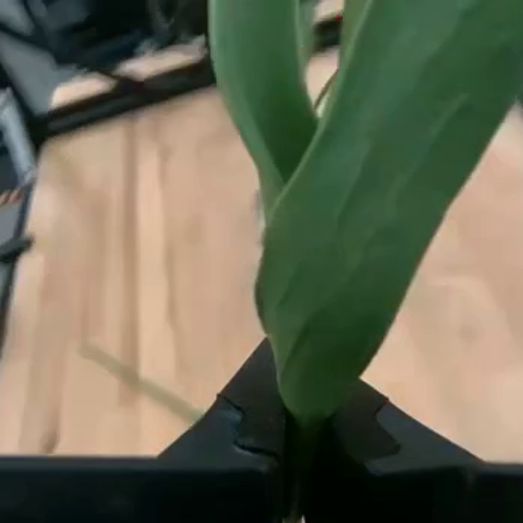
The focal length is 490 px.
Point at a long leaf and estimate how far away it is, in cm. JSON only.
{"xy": [445, 51], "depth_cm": 5.0}
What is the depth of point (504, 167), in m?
0.573
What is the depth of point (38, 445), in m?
0.505
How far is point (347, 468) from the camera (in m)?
0.064
